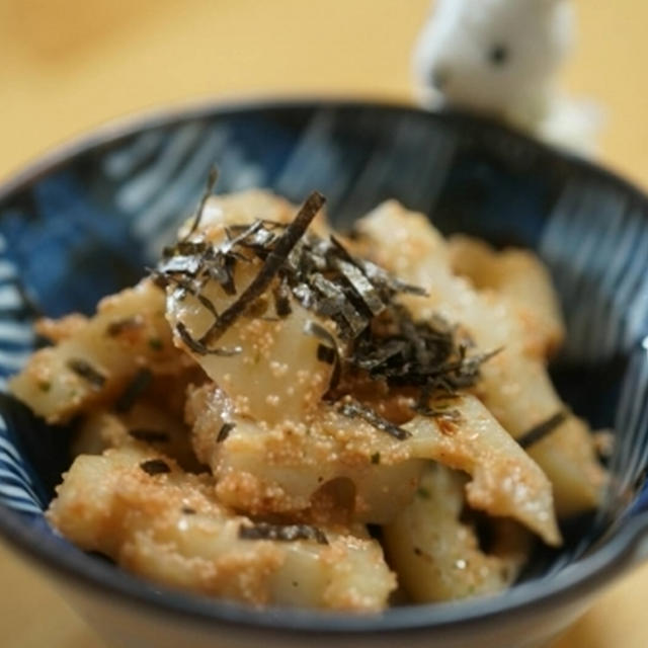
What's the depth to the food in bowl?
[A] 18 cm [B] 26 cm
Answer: [B] 26 cm
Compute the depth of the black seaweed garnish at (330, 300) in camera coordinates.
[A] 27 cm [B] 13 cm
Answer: [A] 27 cm
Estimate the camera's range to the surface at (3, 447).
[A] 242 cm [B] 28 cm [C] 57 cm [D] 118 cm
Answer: [B] 28 cm
